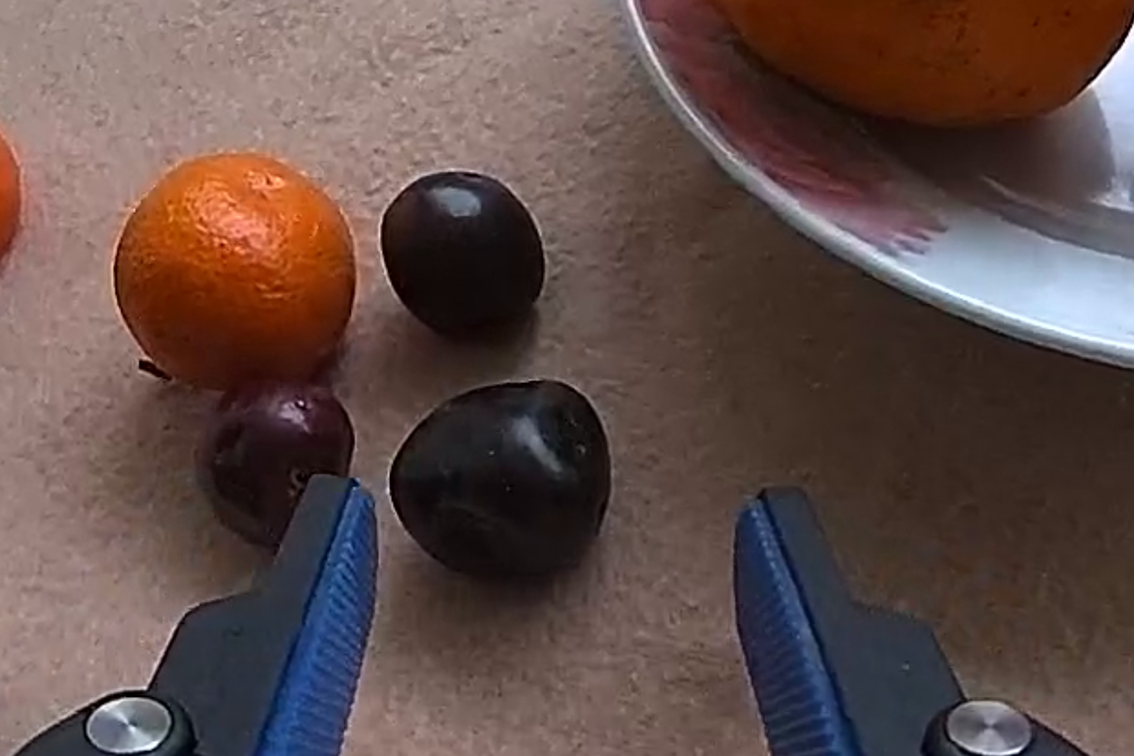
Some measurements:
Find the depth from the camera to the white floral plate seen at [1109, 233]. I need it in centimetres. 13.8
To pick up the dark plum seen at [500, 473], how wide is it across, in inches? 1.1
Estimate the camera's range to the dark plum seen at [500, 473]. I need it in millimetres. 130
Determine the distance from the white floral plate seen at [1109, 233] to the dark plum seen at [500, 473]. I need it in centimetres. 8.6
